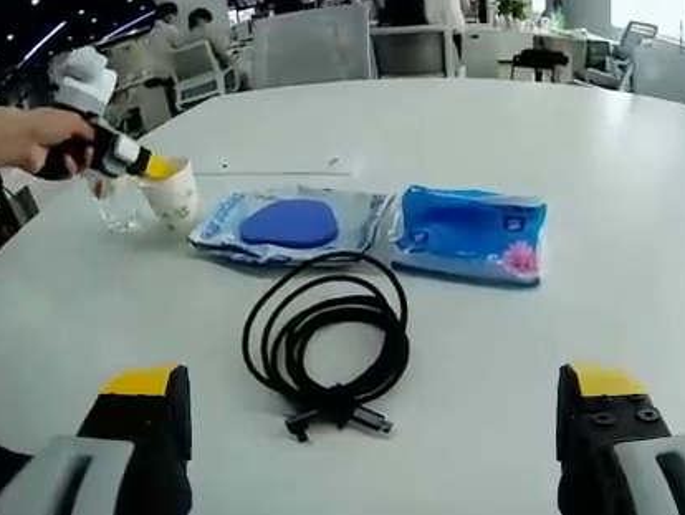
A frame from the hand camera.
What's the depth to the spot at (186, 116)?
1013 millimeters.
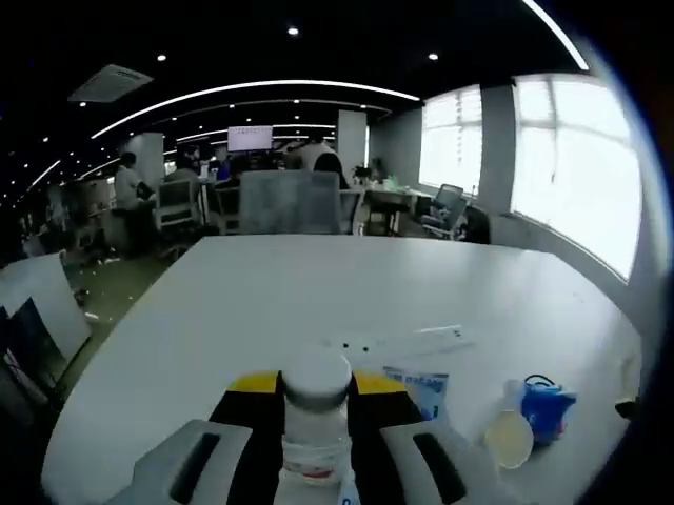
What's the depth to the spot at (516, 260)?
674 millimeters.
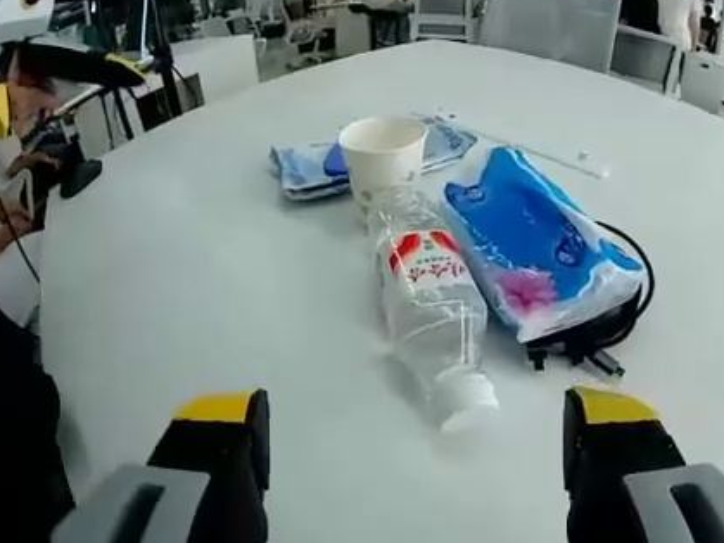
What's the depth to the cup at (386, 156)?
265 millimeters.
